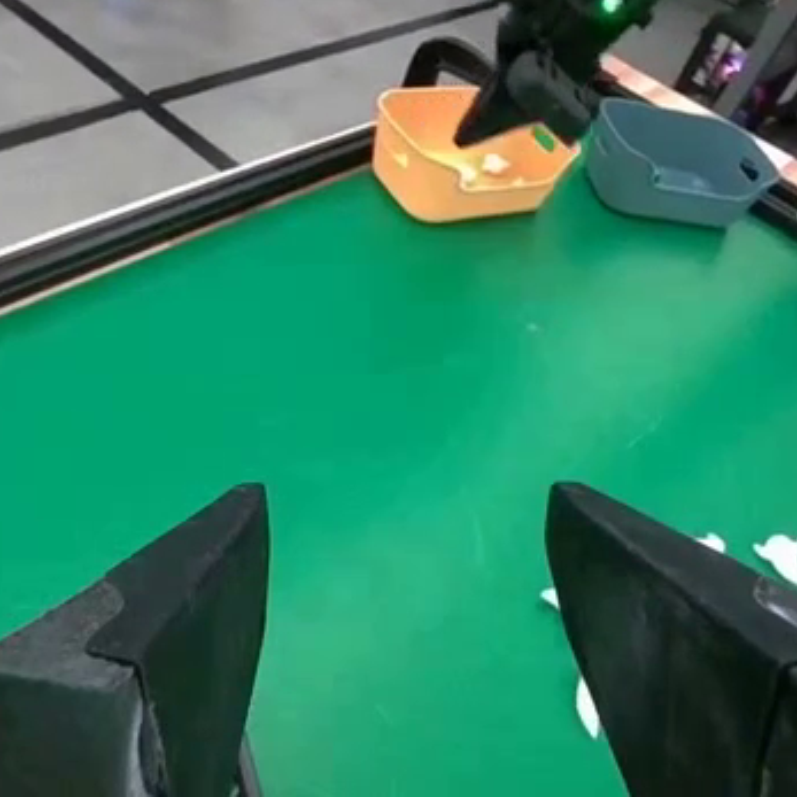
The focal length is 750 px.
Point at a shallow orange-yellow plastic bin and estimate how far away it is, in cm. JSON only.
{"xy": [432, 175], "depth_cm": 54.9}
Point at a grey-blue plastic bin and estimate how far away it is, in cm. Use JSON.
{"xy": [683, 168], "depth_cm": 73.0}
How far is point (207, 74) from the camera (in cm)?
237.8
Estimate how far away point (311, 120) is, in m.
2.35
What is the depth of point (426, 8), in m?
3.20
